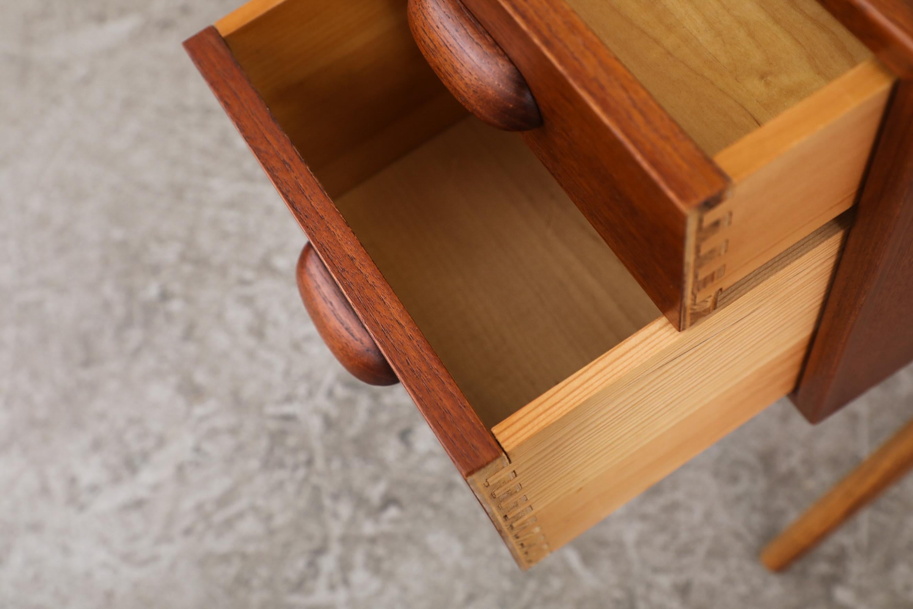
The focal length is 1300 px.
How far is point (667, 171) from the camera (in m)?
0.691
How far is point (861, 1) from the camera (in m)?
0.710
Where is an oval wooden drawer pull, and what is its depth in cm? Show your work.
Pixel: (340, 321)
Opposite edges: (299, 258), (380, 383)
Apparent size = √((380 - 299)² + (383 - 258)²) = 149 px
Physical size ≈ 10.4 cm
Depth = focal length · physical size / apparent size = 1300 · 10.4 / 149 = 90.7 cm
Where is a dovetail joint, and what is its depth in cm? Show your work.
Pixel: (703, 264)
Opposite edges: (692, 324), (717, 218)
Apparent size = √((717 - 692)² + (324 - 218)²) = 109 px
Physical size ≈ 6.3 cm
Depth = focal length · physical size / apparent size = 1300 · 6.3 / 109 = 75.1 cm
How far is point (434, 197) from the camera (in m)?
1.126
